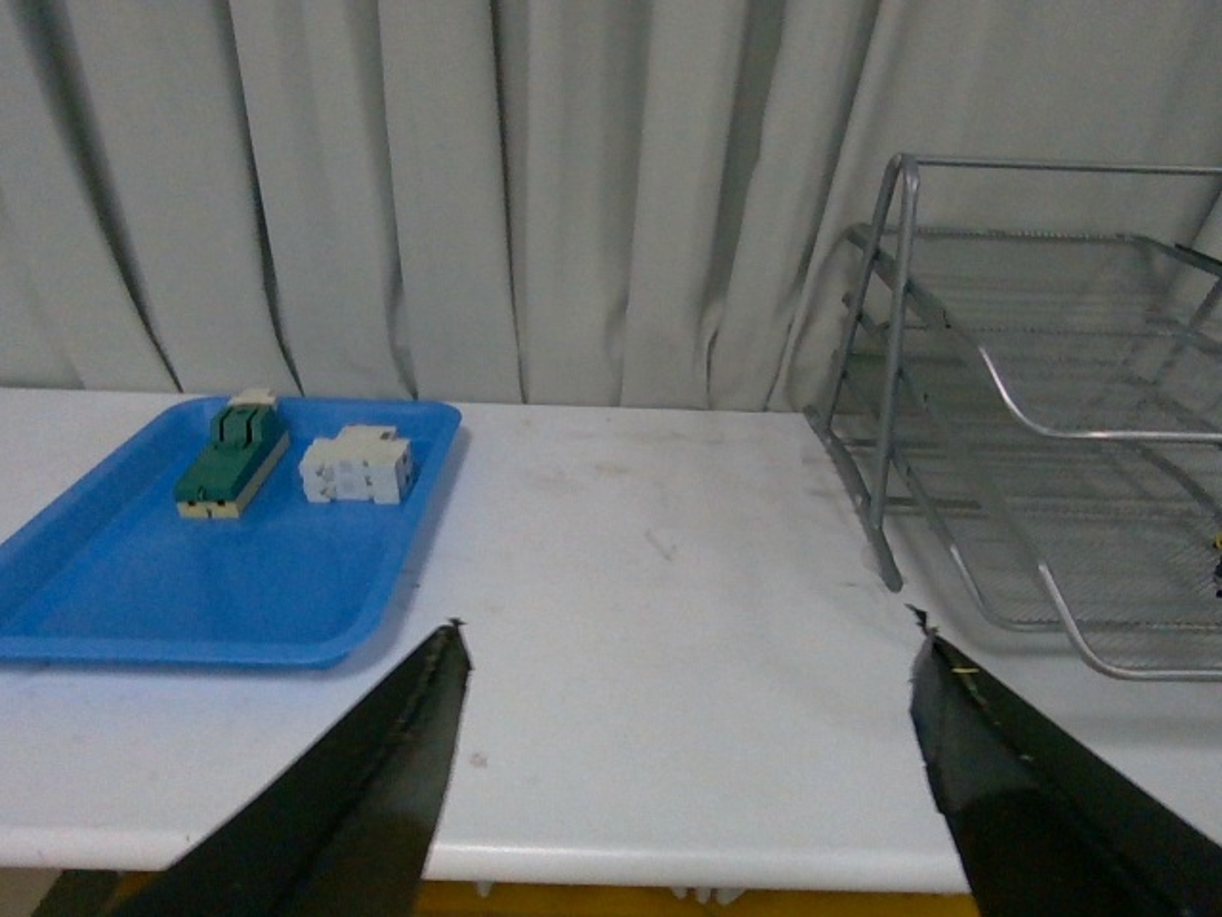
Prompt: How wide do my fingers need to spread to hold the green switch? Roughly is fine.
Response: 2 in

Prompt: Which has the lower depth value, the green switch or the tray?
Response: The tray

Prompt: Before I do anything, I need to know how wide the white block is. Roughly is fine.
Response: 3 in

